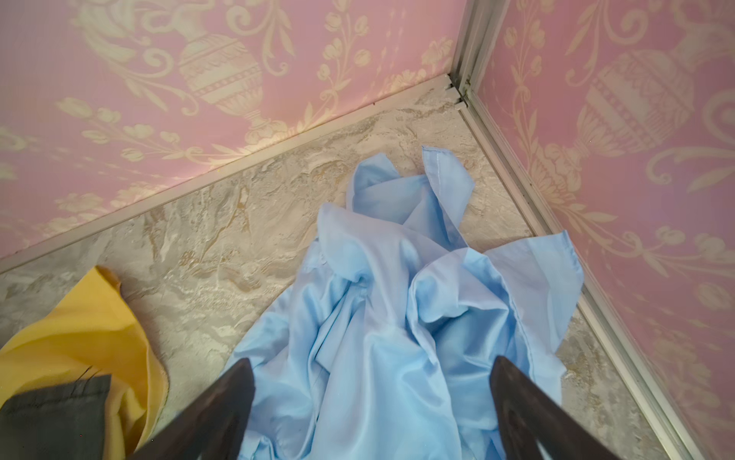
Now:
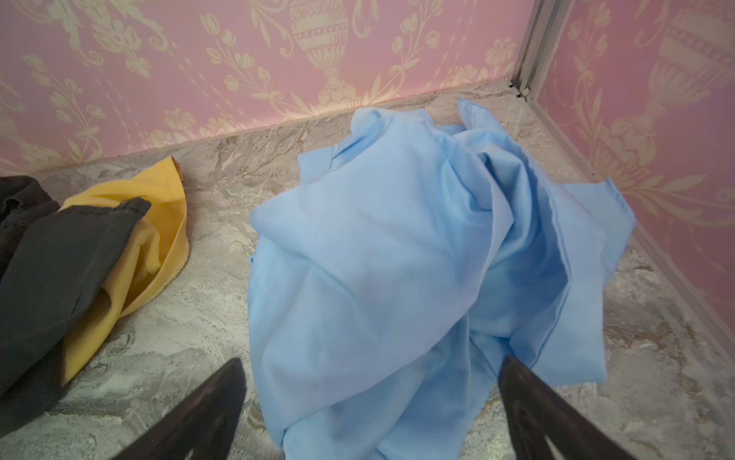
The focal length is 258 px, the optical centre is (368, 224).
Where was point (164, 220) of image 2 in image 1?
[124, 351]
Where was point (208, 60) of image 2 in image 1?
[91, 142]
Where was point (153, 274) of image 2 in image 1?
[141, 420]
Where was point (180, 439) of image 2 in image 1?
on the gripper
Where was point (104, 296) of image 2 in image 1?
out of view
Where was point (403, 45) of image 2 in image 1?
[330, 71]
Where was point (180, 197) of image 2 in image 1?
[131, 320]
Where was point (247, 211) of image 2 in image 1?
[211, 311]
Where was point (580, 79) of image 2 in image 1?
[517, 91]
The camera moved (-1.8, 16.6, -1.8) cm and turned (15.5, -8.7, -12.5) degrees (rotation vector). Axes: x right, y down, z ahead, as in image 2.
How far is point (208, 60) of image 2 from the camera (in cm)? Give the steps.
Match in image 1: (91, 142)
Lens distortion: small, but non-square pixels can throw off triangulation
Depth by eye: about 38.4 cm
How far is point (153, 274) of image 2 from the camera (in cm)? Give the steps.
Match in image 1: (141, 420)
Lens distortion: small, but non-square pixels can throw off triangulation
Depth by eye: about 28.0 cm
